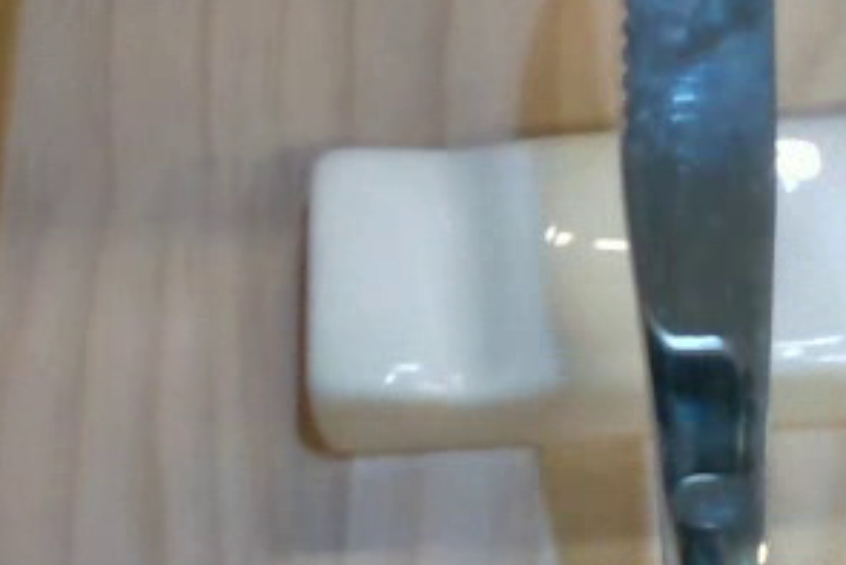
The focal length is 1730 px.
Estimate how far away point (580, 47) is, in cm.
27.5
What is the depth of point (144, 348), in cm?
26.7
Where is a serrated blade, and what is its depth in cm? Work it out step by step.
Pixel: (695, 119)
Endpoints: (623, 173), (775, 173)
Size in pixels = 775 - 623 = 152 px
True size: about 1.4 cm
Distance from the camera = focal length * true size / size in pixels = 1730 * 1.4 / 152 = 15.9 cm
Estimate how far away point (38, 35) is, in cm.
28.6
